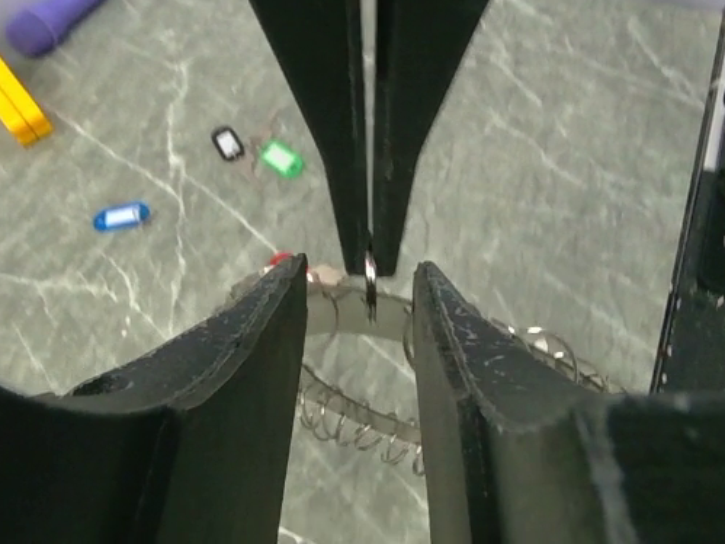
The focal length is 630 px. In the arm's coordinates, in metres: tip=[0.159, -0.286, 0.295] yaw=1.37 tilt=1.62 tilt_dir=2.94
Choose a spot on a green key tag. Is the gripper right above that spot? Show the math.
Green key tag: at (285, 162)
Spot straight below the gripper: (359, 272)
Gap right in the image ≈ -0.111 m
Gap up in the image ≈ 0.310 m
Image right, in the arm's axes = (cos(yaw), sin(yaw)) = (cos(1.37), sin(1.37)) = (0.199, 0.980)
Image up, in the arm's axes = (-sin(yaw), cos(yaw)) = (-0.980, 0.199)
Move = gap right × image right + gap up × image up = -0.111 × (0.199, 0.980) + 0.310 × (-0.980, 0.199) = (-0.326, -0.047) m
Target = tip + move = (0.159, -0.286) + (-0.326, -0.047) = (-0.167, -0.333) m
Length of the move = √((-0.326)² + (-0.047)²) = 0.329 m
Lined up (within 0.02 m)? 0.329 ≥ 0.02, so no
